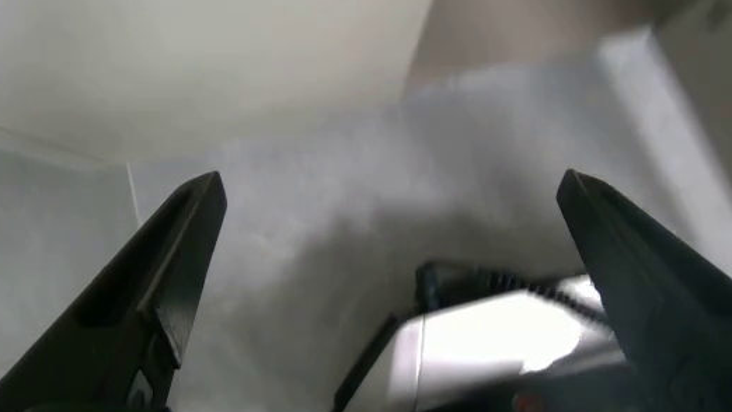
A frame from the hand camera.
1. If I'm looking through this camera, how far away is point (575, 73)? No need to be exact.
Close to 75cm.
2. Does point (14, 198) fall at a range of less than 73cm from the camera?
Yep
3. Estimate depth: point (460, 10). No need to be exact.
It's about 62cm away.
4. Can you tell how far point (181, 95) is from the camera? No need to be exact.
Point (181, 95) sits about 43cm away.
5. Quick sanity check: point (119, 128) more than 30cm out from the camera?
Yep
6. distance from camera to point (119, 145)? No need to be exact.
52cm or so.
